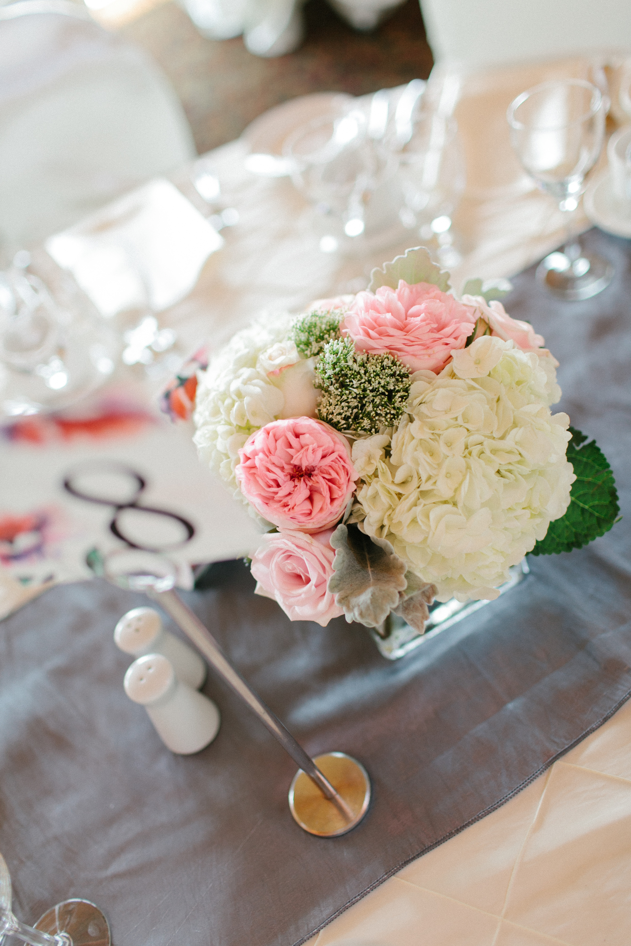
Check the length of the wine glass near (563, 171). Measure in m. 0.156m
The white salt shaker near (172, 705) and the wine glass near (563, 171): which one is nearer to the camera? The white salt shaker
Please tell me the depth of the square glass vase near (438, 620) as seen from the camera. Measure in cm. 58.4cm
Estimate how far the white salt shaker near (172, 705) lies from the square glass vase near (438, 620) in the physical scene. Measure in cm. 16.7cm
